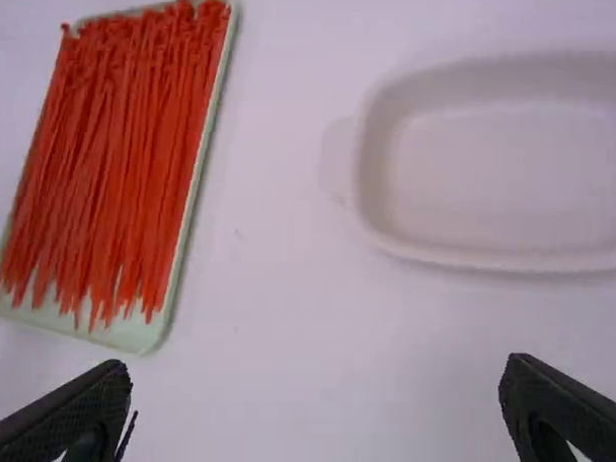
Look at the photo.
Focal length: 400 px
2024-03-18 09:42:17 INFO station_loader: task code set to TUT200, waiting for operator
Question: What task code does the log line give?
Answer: TUT200

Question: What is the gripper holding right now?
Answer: The gripper isn't holding anything; its jaws are open and apart.

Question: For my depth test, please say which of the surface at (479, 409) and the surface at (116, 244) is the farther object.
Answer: The surface at (116, 244) sits farther back.

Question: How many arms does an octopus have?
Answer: An octopus has eight arms.

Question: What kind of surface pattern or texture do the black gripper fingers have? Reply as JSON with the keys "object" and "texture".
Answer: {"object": "black gripper fingers", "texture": "ridged"}

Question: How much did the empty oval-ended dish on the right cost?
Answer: The photo can't show what the dish cost, so I can't tell.

